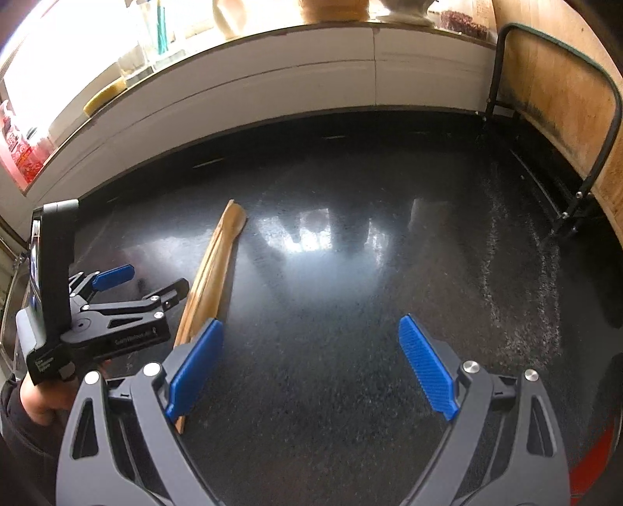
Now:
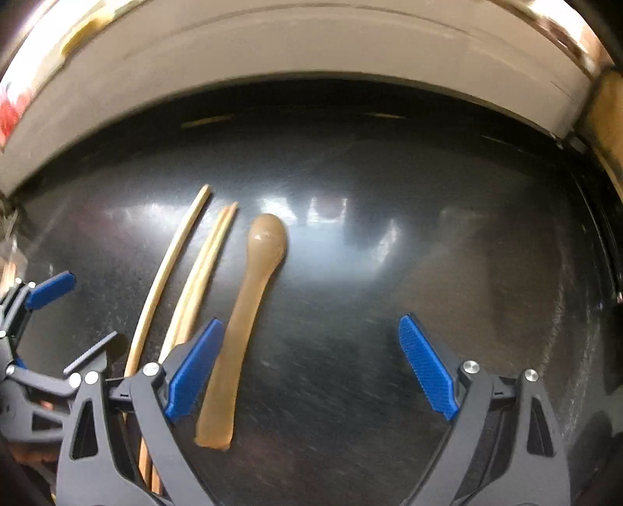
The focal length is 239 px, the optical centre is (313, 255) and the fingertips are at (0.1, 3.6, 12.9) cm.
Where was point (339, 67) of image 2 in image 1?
[308, 107]
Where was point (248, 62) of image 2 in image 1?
[238, 116]
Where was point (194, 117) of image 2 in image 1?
[203, 160]
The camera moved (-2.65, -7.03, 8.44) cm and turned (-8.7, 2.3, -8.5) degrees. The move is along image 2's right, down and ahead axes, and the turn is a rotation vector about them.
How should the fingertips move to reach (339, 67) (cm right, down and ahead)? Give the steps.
In image 1: (308, 107)
Lens distortion: too large to triangulate
Depth by eye ≈ 17.6 cm
Right of the camera ≈ 2.5 cm
Down from the camera ≈ -18.1 cm
Offset = (right, down, depth) − fingertips = (2.5, -18.1, 17.6) − (0.1, 3.6, 12.9) = (2.4, -21.7, 4.7) cm
Would closing now pinch that exact spot? no
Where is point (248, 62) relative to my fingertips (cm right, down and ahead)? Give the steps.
In image 1: (238, 116)
Lens distortion: too large to triangulate
Depth by eye ≈ 16.8 cm
Right of the camera ≈ -6.3 cm
Down from the camera ≈ -18.7 cm
Offset = (right, down, depth) − fingertips = (-6.3, -18.7, 16.8) − (0.1, 3.6, 12.9) = (-6.4, -22.3, 3.9) cm
Would closing now pinch that exact spot? no
